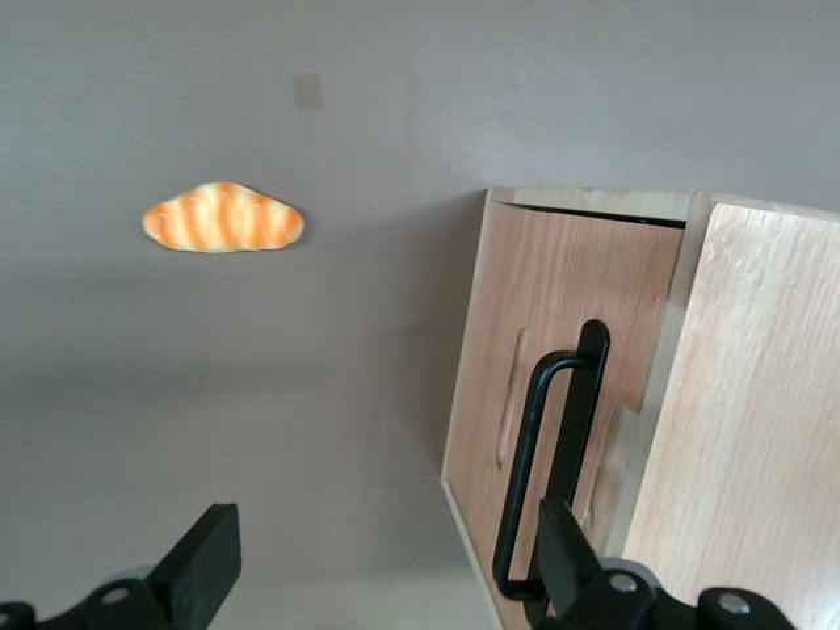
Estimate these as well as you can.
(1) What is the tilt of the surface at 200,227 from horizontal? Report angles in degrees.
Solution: 8 deg
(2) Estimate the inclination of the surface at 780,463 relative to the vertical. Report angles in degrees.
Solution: 90 deg
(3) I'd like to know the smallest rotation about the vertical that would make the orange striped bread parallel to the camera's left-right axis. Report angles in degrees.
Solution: 1 deg
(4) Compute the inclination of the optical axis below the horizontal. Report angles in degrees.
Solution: 73 deg
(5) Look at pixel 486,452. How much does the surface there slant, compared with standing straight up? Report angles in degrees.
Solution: 1 deg
